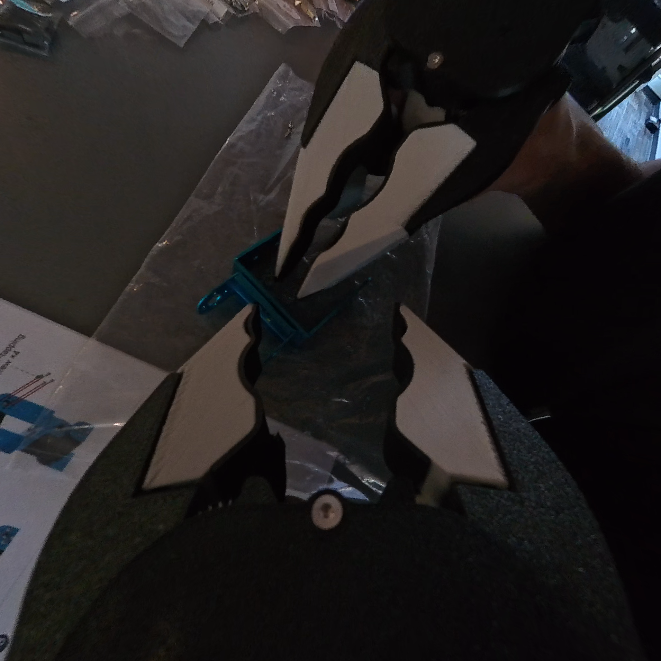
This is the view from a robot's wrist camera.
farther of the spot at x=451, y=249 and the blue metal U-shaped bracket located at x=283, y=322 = The spot at x=451, y=249
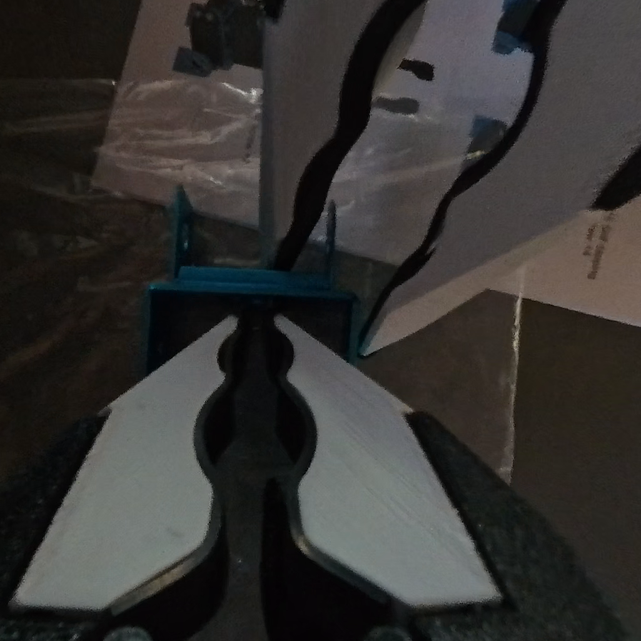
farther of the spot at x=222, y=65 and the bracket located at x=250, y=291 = The spot at x=222, y=65
